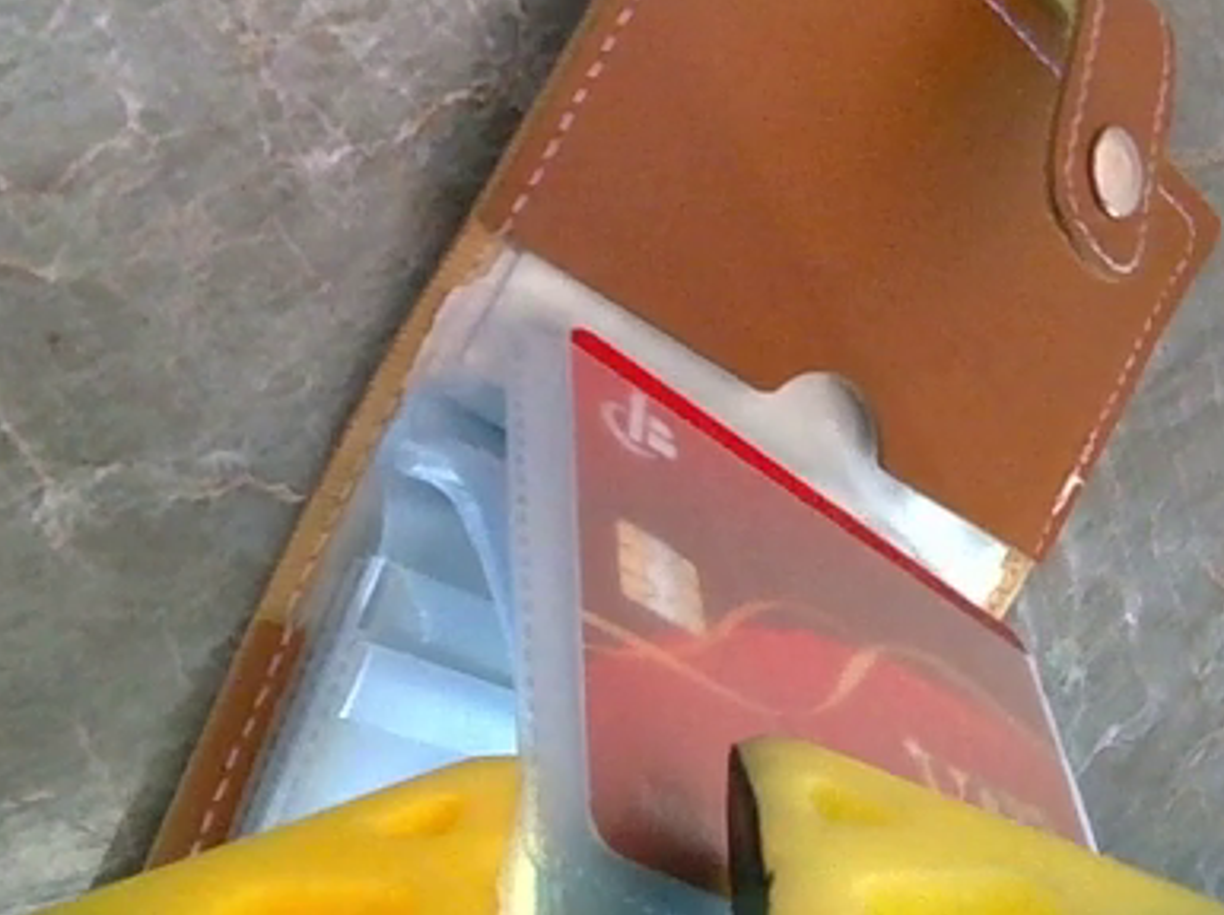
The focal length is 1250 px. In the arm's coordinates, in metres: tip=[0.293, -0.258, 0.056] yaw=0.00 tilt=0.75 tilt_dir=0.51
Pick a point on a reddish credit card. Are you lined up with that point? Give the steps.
Reddish credit card: pixel (745, 611)
Spot straight below the gripper: (636, 808)
Error right in the image ~ 0.024 m
Error up in the image ~ 0.007 m
Image right, in the arm's axes = (cos(yaw), sin(yaw)) = (cos(0.00), sin(0.00)) = (1.000, 0.000)
Image up, in the arm's axes = (-sin(yaw), cos(yaw)) = (0.000, 1.000)
Move = error right * image right + error up * image up = 0.024 * (1.000, 0.000) + 0.007 * (0.000, 1.000) = (0.024, 0.007) m
Goal = tip + move = (0.293, -0.258) + (0.024, 0.007) = (0.317, -0.251) m
Length of the move = sqrt(0.024**2 + 0.007**2) = 0.025 m
Lined up (within 0.02 m)? 0.025 >= 0.02, so no
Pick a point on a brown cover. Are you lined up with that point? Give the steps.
Brown cover: pixel (821, 112)
Spot straight below the gripper: (636, 808)
Error right in the image ~ 0.048 m
Error up in the image ~ 0.055 m
Image right, in the arm's axes = (cos(yaw), sin(yaw)) = (cos(0.00), sin(0.00)) = (1.000, 0.000)
Image up, in the arm's axes = (-sin(yaw), cos(yaw)) = (0.000, 1.000)
Move = error right * image right + error up * image up = 0.048 * (1.000, 0.000) + 0.055 * (0.000, 1.000) = (0.048, 0.055) m
Goal = tip + move = (0.293, -0.258) + (0.048, 0.055) = (0.341, -0.203) m
Length of the move = sqrt(0.048**2 + 0.055**2) = 0.073 m
Lined up (within 0.02 m)? 0.073 >= 0.02, so no
